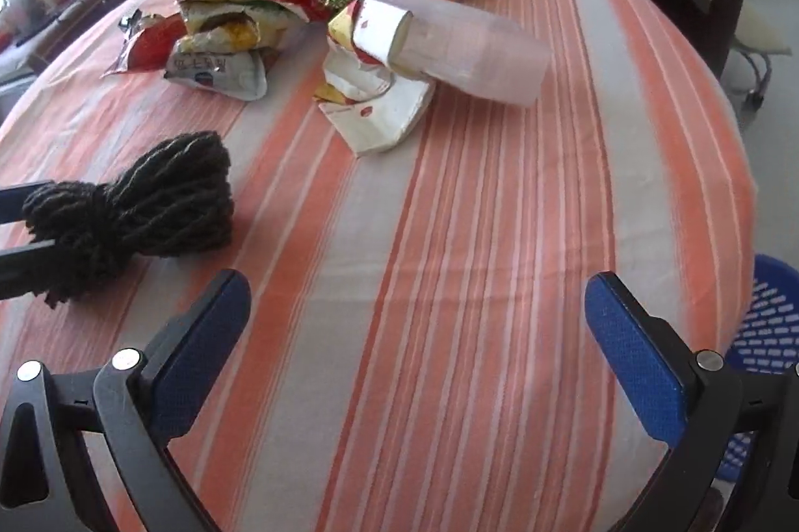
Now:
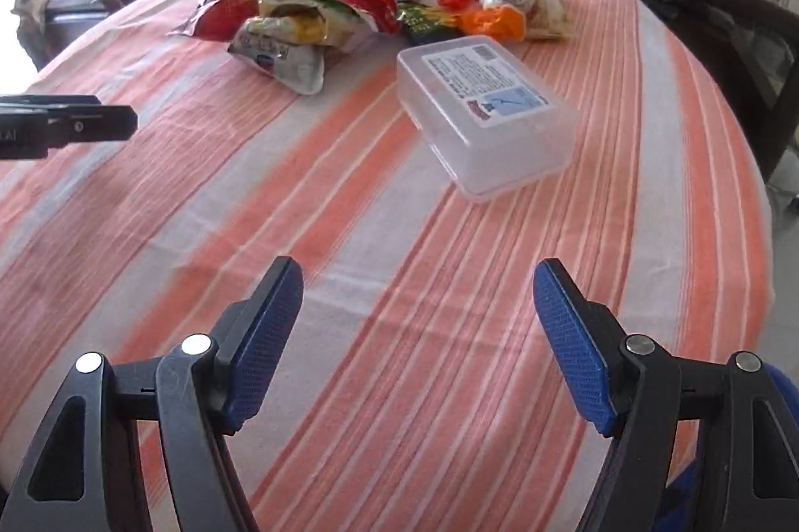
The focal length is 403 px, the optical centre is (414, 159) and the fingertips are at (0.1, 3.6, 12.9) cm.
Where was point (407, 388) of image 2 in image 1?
[435, 360]
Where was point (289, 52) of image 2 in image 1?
[227, 63]
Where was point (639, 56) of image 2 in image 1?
out of view
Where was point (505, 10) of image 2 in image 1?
out of view
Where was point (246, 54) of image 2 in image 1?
[183, 76]
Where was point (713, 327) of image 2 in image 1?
[708, 228]
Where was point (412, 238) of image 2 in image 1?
[396, 213]
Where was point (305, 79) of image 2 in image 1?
[248, 85]
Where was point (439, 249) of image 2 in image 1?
[425, 216]
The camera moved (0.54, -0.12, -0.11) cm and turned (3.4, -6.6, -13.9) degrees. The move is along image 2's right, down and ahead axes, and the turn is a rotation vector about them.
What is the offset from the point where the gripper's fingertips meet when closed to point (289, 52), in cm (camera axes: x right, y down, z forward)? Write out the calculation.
In image 1: (227, 63)
Lens distortion: too large to triangulate
Depth ≈ 22.6 cm
Right of the camera ≈ -7.5 cm
Down from the camera ≈ -6.4 cm
Offset = (right, down, depth) − fingertips = (-7.5, -6.4, 22.6) − (0.1, 3.6, 12.9) = (-7.6, -10.0, 9.7) cm
Would closing now pinch that exact spot? no
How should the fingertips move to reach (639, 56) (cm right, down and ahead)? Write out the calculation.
In image 1: out of view, so can't triangulate
Depth ≈ 25.0 cm
Right of the camera ≈ 16.2 cm
Down from the camera ≈ -7.4 cm
Offset = (right, down, depth) − fingertips = (16.2, -7.4, 25.0) − (0.1, 3.6, 12.9) = (16.1, -11.0, 12.1) cm
Would closing now pinch that exact spot? no
